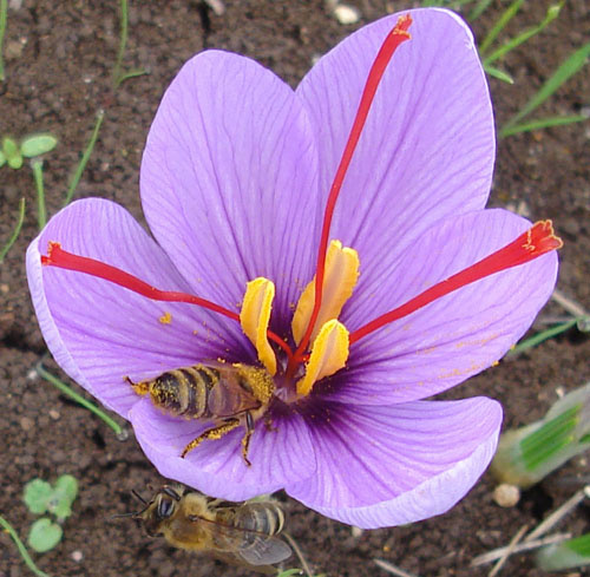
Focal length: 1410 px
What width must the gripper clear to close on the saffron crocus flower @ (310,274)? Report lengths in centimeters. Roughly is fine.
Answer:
I'd estimate 5 cm.
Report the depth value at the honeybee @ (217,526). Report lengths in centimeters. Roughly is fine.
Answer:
Around 12 cm.
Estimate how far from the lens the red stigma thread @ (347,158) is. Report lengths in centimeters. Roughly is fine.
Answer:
Depth: 12 cm.
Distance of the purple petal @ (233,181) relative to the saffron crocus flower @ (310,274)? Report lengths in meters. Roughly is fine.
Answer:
I get 0.01 m.
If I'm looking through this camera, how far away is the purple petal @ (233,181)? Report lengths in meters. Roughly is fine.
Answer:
I'd estimate 0.13 m.
